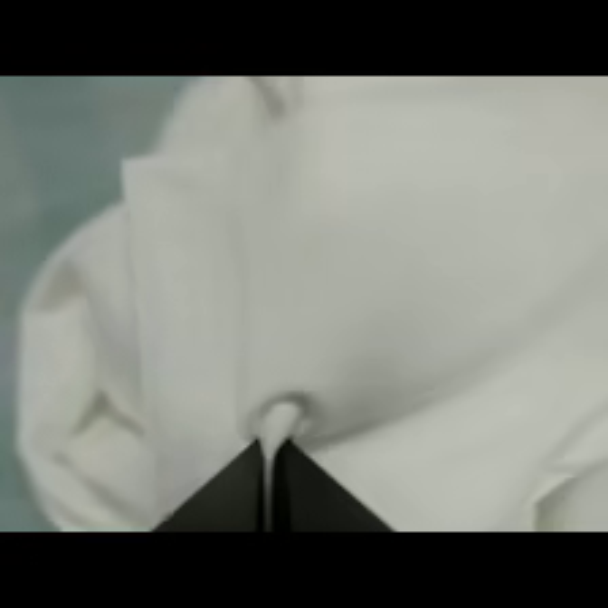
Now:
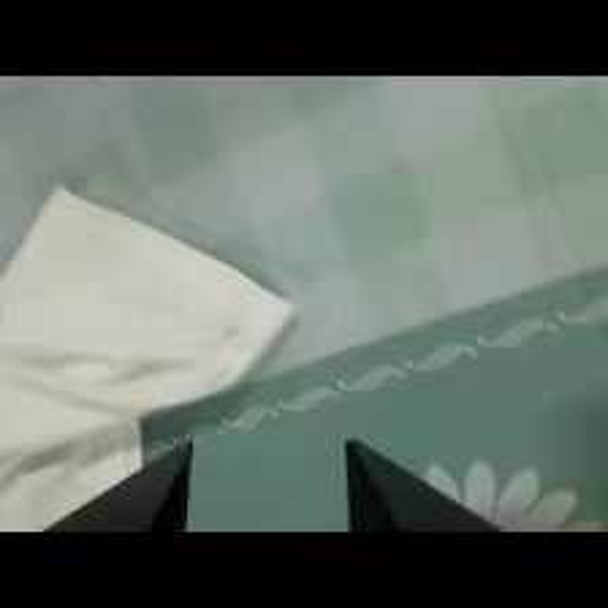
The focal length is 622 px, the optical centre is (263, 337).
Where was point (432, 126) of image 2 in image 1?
out of view
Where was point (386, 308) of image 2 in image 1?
out of view
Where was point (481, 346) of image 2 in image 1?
out of view
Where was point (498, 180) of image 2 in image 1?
out of view
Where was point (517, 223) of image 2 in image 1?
out of view
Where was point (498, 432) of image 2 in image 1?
out of view
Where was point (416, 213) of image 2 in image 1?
out of view
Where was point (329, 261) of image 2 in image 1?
out of view
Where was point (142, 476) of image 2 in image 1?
on the gripper
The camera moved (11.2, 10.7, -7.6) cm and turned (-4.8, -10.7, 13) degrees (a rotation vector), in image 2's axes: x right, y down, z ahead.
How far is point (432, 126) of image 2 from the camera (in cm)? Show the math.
Same point in image 1: out of view, so can't triangulate
Depth ≈ 28.9 cm
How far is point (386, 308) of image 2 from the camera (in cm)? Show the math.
Same point in image 1: out of view, so can't triangulate
Depth ≈ 31.6 cm
